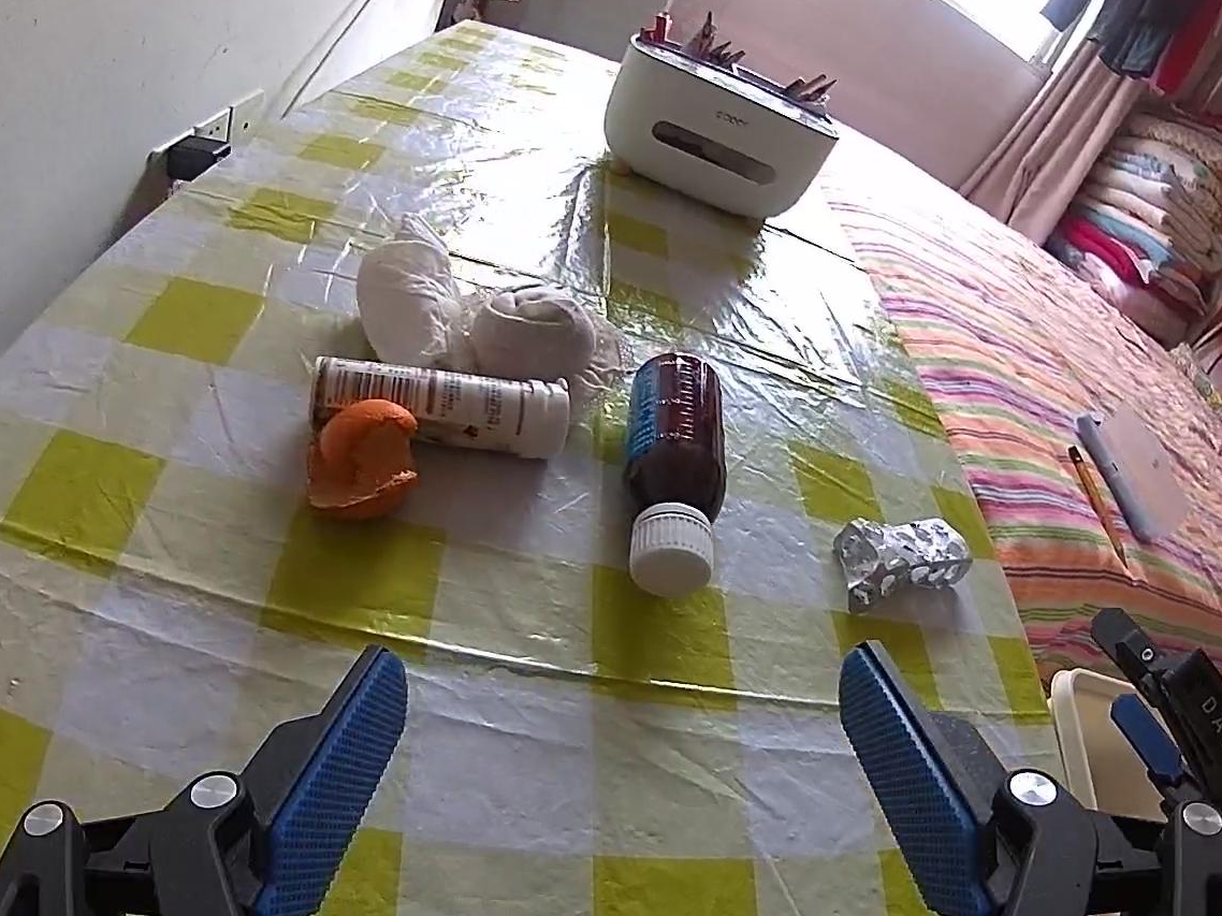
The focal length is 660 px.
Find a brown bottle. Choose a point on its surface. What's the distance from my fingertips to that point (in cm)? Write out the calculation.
Where the fingertips would meet: pixel (618, 660), depth: about 13.1 cm
Brown bottle: pixel (672, 474), depth: about 25.5 cm
Ahead = object depth - fingertip depth = 25.5 - 13.1 = 12.4 cm
Right of the fingertips: about 2.1 cm
Down from the fingertips: about -4.0 cm
Distance = sqrt(ahead^2 + right^2 + down^2) = sqrt(12.4^2 + 2.1^2 + (-4.0)^2) = 13.2 cm
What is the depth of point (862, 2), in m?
2.00
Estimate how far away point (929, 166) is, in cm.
248.5
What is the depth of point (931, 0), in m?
1.95
